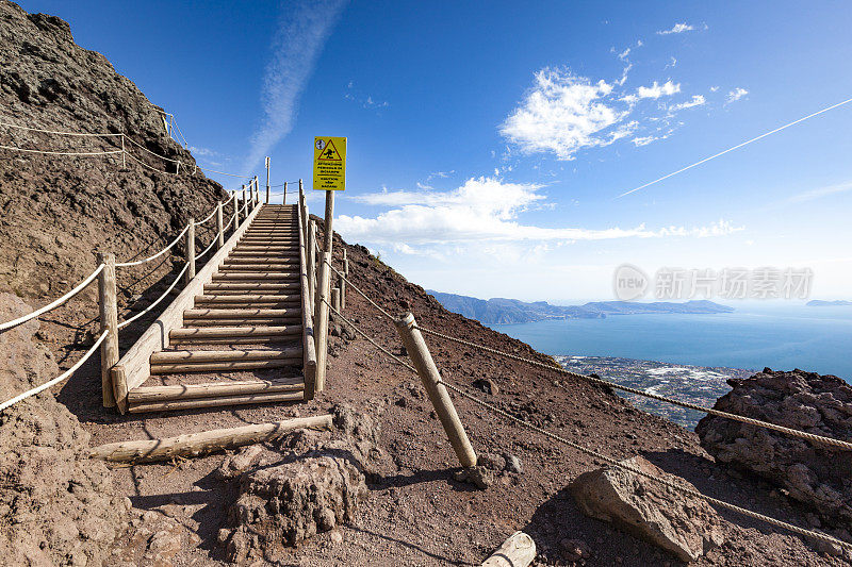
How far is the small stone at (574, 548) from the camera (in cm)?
273.2
